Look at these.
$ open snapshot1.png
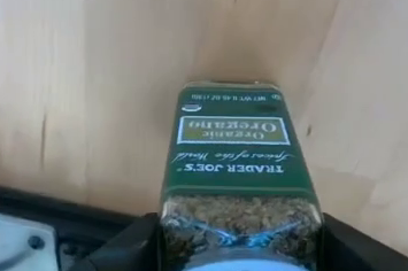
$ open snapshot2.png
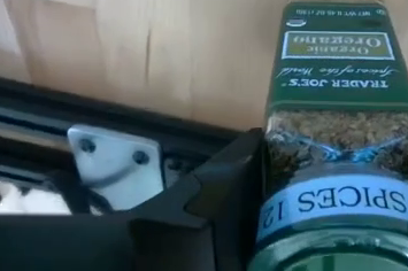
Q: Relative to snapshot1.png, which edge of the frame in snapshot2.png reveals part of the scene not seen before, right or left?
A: Left.
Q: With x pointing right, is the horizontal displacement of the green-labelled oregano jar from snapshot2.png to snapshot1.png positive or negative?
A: Negative.
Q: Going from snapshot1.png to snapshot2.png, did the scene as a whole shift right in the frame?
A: Yes.
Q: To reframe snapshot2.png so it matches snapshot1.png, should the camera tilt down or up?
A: Up.
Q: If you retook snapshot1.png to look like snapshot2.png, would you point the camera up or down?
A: Down.
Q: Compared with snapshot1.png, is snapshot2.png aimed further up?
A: No.
